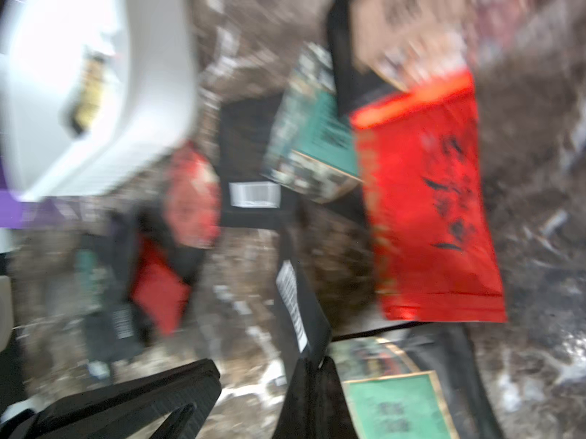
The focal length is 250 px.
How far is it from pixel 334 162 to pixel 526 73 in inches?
3.57

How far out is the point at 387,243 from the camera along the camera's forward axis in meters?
0.120

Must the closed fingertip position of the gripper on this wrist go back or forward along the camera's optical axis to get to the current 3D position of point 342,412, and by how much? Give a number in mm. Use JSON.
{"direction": "back", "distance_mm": 32}

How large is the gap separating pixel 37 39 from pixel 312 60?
302 millimetres

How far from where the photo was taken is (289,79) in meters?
0.166

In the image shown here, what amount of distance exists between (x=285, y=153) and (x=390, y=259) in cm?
9.0

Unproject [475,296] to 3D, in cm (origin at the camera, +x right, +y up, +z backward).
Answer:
(8.0, -3.1, -10.2)

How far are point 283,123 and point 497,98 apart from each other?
0.377 feet

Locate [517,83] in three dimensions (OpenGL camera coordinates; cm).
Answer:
(9.7, 5.5, -10.0)

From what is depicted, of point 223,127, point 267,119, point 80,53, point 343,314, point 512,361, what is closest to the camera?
point 512,361

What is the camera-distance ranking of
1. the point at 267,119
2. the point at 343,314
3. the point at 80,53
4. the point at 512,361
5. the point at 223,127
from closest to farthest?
the point at 512,361
the point at 343,314
the point at 267,119
the point at 223,127
the point at 80,53

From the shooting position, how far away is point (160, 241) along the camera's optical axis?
249mm

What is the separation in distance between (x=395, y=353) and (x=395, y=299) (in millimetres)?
34

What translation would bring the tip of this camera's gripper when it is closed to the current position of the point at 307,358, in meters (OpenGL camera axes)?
(-0.003, 0.008, 0.009)

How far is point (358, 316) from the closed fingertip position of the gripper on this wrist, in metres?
0.058

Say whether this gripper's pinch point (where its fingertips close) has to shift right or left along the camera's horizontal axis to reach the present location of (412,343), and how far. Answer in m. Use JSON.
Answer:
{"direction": "right", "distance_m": 0.056}

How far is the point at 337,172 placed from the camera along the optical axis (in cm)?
14.1

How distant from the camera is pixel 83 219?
352mm

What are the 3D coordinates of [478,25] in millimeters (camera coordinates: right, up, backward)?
(76, 74, -97)

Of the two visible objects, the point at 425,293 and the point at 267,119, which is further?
the point at 267,119

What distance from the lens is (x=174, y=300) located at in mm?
226

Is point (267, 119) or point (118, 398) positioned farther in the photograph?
point (267, 119)

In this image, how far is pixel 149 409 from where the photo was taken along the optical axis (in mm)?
121

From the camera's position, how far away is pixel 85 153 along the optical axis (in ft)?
0.601

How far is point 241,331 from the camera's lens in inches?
7.72

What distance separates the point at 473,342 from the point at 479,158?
3.19 inches

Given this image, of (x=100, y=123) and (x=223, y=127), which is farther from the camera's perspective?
(x=223, y=127)
